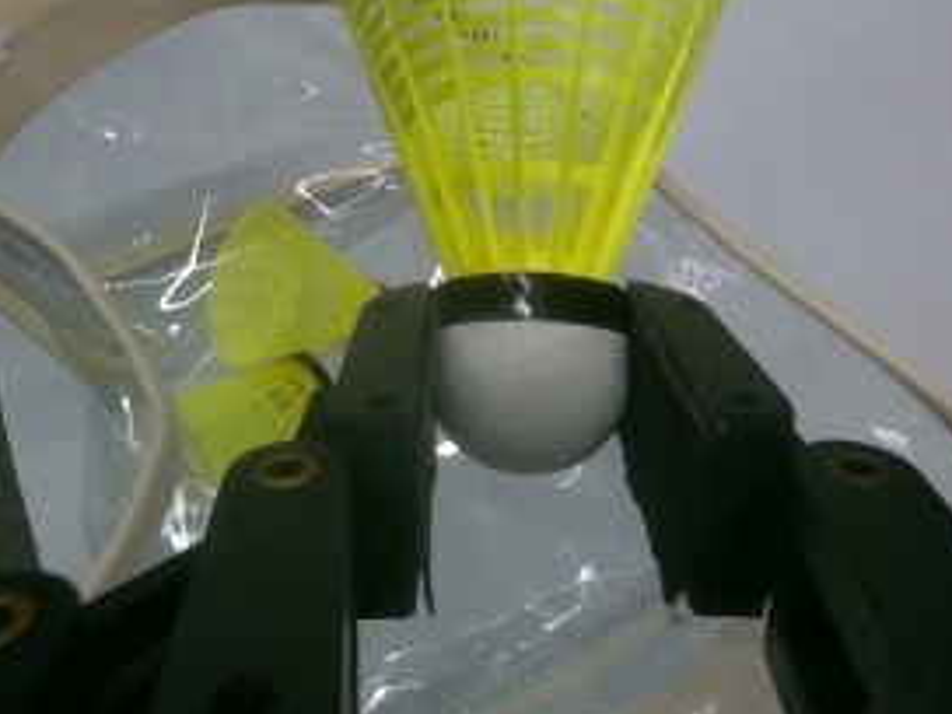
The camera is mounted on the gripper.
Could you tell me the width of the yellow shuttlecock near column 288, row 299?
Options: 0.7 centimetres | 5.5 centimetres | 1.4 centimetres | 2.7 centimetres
5.5 centimetres
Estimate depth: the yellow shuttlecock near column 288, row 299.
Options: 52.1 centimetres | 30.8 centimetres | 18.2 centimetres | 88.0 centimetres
30.8 centimetres
